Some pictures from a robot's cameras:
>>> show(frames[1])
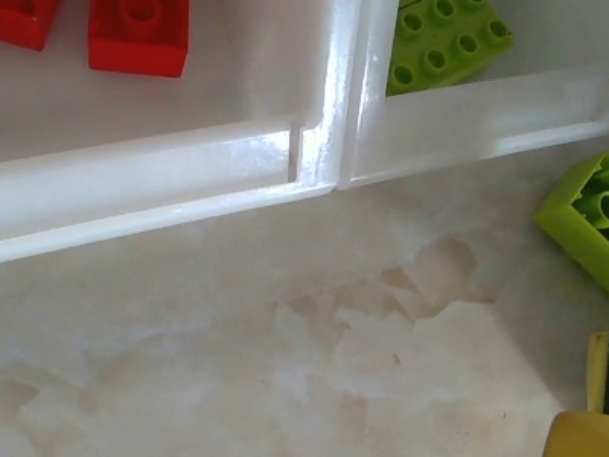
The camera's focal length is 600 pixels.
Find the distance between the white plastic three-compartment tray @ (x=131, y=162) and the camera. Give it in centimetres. 15.6 centimeters
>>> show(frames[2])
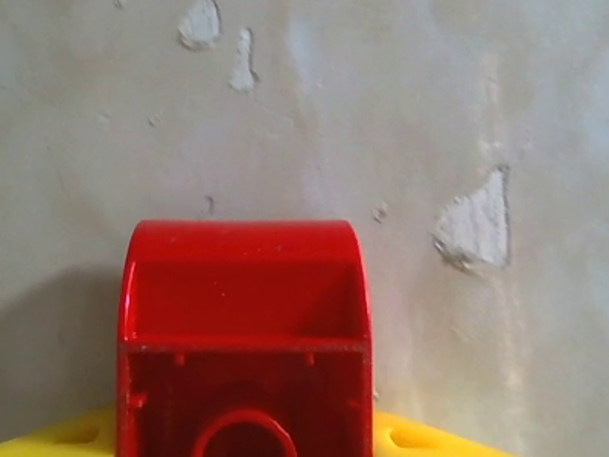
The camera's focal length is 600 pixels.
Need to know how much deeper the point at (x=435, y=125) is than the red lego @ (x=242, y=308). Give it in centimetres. 2.6 centimeters
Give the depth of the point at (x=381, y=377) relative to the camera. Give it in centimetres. 10.0 centimeters
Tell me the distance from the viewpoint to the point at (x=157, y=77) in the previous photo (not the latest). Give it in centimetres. 20.8 centimeters
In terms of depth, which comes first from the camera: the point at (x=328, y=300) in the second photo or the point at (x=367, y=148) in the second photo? the point at (x=328, y=300) in the second photo
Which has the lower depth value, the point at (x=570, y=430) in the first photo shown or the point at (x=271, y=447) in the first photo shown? the point at (x=570, y=430) in the first photo shown
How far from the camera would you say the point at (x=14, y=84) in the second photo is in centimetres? 9.4 centimeters
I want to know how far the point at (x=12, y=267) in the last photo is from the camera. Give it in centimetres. 9.3 centimeters
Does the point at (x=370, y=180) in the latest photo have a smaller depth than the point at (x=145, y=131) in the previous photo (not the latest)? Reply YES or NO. YES
